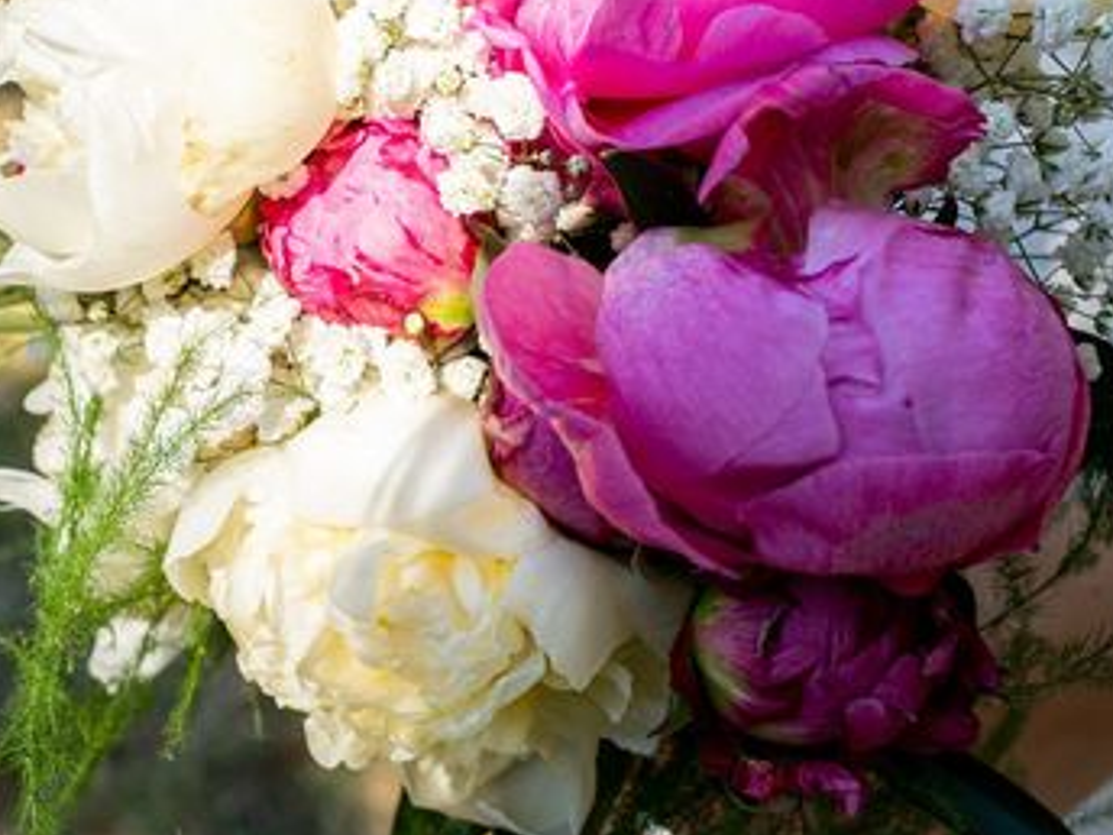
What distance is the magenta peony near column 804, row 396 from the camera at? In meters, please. ~0.554 meters
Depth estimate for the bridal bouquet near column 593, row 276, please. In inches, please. ~23.4 inches
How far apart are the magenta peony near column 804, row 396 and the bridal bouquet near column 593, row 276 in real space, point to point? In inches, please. ~2.3 inches
